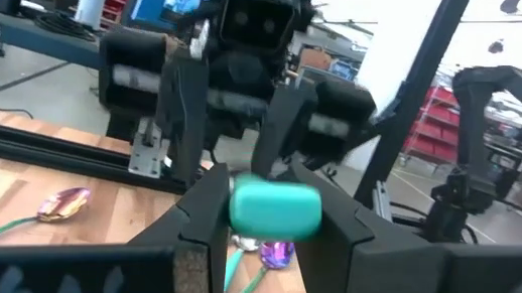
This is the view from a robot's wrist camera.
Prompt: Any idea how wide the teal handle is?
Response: 1.3 cm

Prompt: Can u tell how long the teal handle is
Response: 2.1 cm

